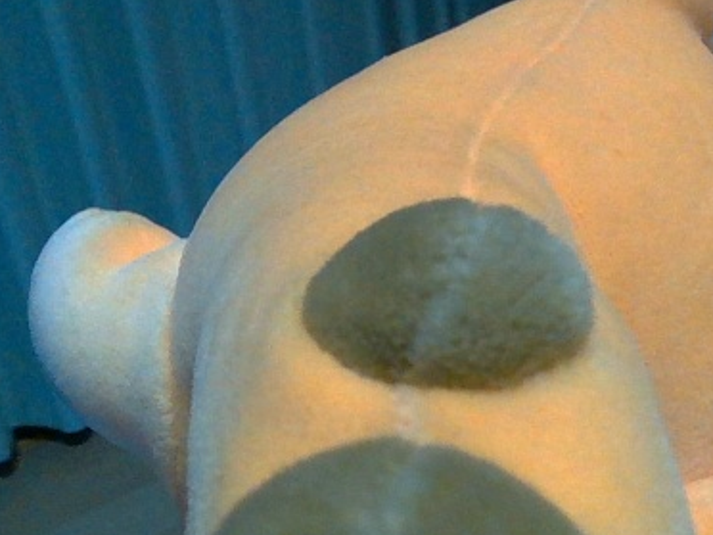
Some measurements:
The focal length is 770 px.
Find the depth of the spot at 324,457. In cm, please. 7.0 cm.
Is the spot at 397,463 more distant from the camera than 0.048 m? Yes.
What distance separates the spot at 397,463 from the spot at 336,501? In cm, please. 0.6 cm.
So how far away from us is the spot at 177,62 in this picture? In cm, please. 113.7 cm.
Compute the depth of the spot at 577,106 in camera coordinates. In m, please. 0.118 m.
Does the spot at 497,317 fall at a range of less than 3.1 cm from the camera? No.
